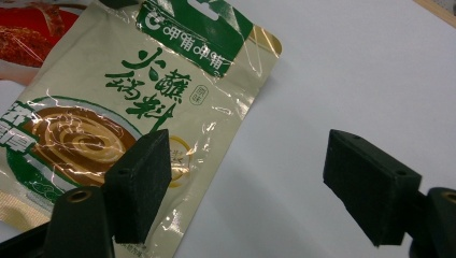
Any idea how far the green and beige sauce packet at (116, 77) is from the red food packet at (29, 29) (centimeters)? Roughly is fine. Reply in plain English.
Roughly 6 centimeters.
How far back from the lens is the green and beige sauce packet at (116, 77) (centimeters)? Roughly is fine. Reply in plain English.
Around 14 centimeters.
